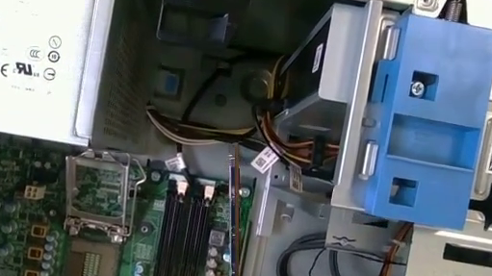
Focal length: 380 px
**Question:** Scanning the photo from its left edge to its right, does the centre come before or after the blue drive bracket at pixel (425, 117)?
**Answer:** before

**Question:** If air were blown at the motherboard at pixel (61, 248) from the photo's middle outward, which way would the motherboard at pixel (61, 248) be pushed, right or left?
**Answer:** left

